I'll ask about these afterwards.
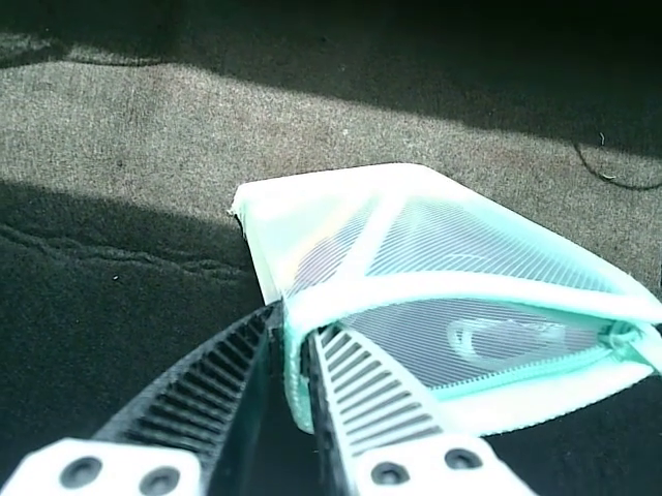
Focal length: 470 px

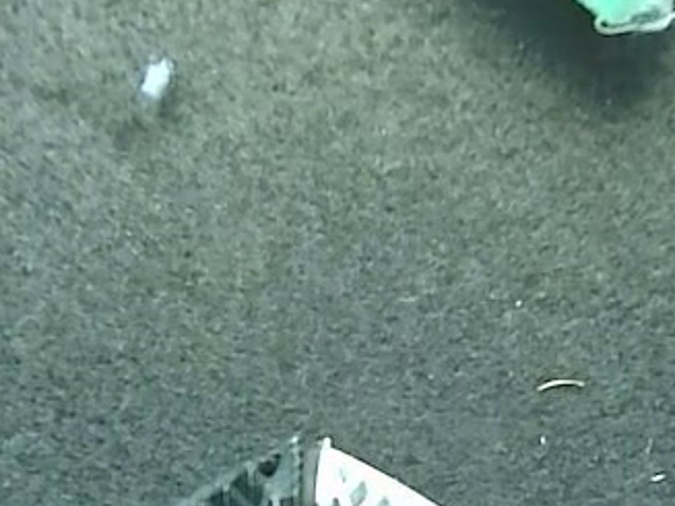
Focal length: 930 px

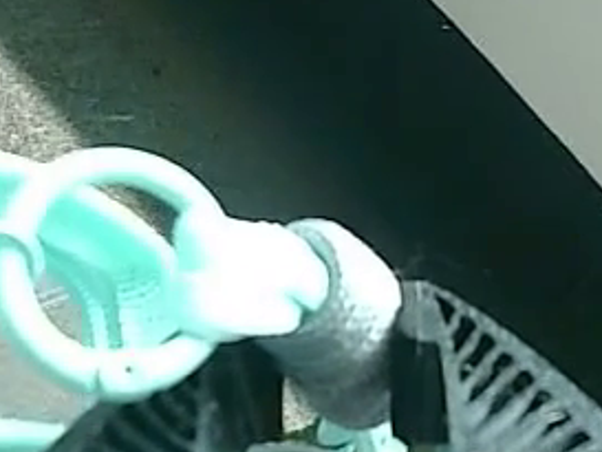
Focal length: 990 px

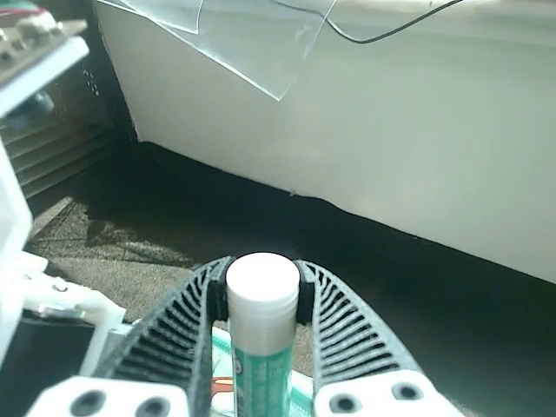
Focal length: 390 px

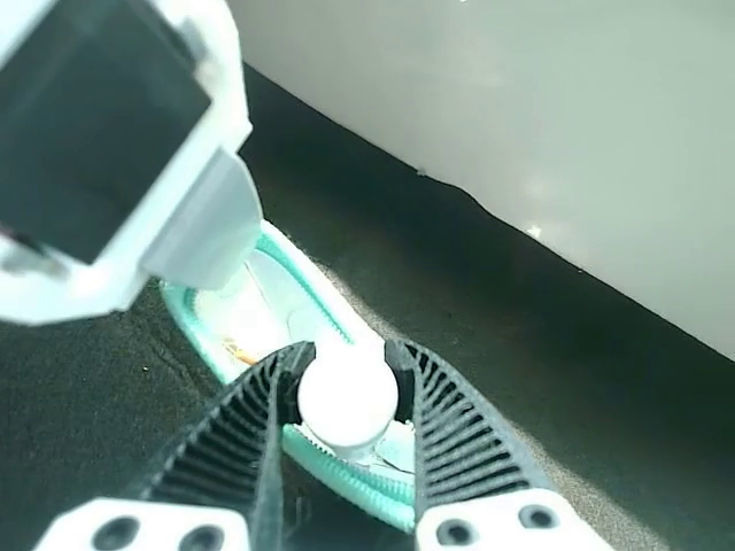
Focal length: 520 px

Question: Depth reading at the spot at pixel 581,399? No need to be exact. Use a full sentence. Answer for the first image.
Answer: The estimated depth of the spot at pixel 581,399 from the camera is 6 in.

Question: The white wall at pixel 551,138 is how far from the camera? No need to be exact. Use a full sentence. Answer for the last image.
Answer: The z-distance from the camera to the white wall at pixel 551,138 is 17 in.

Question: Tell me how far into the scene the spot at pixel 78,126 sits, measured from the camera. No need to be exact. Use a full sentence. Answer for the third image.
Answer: The camera sees the spot at pixel 78,126 at a depth of 14 in.

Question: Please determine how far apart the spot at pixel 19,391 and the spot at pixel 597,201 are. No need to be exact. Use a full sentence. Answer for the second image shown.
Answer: The real-world distance between the spot at pixel 19,391 and the spot at pixel 597,201 is approximately 4 in.

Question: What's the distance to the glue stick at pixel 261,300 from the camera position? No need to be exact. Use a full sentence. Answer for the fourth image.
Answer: Looking through the camera, the glue stick at pixel 261,300 is about 4 in away.

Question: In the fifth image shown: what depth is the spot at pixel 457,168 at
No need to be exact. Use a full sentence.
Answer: The range from the camera to the spot at pixel 457,168 is 19 in.

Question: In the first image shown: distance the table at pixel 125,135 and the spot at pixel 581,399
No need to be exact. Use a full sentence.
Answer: The vector from the table at pixel 125,135 to the spot at pixel 581,399 has a length of 9 in.

